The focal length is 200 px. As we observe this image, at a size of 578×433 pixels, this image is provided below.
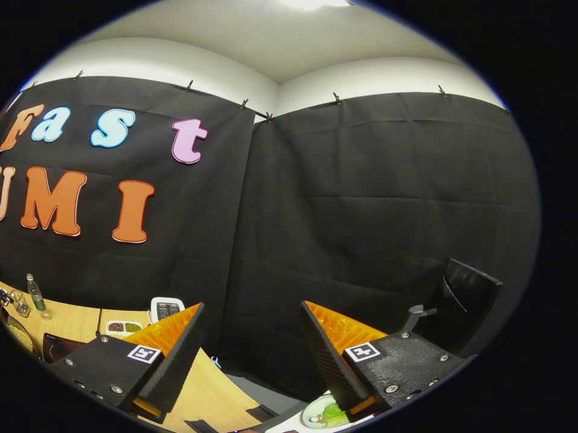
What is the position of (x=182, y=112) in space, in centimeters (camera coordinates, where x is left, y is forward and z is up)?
(52.1, 75.4, 63.8)

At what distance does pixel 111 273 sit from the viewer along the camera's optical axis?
52.4cm

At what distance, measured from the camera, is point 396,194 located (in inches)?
25.31

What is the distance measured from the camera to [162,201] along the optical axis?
736 millimetres

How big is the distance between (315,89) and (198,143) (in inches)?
59.82

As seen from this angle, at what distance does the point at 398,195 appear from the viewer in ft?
2.09

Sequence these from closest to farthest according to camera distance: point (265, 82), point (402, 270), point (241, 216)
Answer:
point (402, 270), point (241, 216), point (265, 82)

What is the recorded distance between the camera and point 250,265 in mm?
989

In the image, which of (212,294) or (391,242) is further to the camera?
(212,294)

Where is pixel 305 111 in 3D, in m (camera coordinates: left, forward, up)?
(-0.132, 1.008, 0.718)

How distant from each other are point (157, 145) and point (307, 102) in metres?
1.57

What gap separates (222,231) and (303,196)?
18.93 inches

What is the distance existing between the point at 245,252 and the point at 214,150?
67.3cm

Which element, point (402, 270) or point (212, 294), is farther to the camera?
point (212, 294)

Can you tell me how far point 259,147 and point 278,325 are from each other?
3.863 feet

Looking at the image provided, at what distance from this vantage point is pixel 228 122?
39.17 inches

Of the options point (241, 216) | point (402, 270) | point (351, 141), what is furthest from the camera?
point (241, 216)

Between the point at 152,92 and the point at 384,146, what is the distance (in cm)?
114.5

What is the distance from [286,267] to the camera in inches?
33.90

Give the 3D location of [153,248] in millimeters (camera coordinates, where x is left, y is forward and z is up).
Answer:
(607, 699, -167)

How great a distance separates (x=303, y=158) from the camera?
94.0 cm

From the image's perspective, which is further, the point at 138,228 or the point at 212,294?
the point at 212,294

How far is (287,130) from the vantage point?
1.05 metres
